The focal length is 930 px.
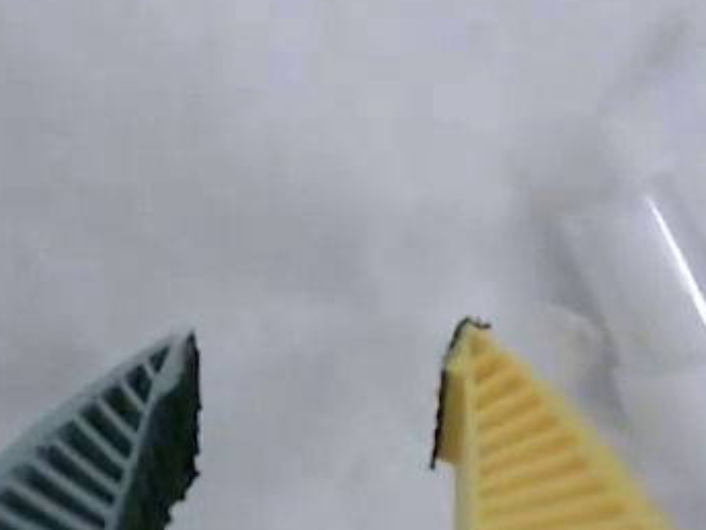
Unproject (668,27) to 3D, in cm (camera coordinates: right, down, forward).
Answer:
(4.9, -3.7, 15.0)

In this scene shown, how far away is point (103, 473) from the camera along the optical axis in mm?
102

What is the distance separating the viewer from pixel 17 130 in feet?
0.458

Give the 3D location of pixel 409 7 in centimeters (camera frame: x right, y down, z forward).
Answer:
(0.9, -4.0, 14.5)

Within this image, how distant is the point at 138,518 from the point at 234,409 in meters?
0.050

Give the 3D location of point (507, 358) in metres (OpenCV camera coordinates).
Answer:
(0.021, 0.012, 0.129)

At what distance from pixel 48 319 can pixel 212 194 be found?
0.033m

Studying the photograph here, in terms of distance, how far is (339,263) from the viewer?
0.487 ft

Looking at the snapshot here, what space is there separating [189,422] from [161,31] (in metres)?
0.060

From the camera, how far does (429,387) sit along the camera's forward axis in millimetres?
153

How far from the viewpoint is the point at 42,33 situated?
138 millimetres

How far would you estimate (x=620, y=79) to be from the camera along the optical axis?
150 mm

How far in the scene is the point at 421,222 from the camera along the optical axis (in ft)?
0.490

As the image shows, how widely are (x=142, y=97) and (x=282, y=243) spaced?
0.104 ft

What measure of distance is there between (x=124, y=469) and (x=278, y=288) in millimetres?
51

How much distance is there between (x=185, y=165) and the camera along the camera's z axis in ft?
0.471

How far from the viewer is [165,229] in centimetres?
14.4
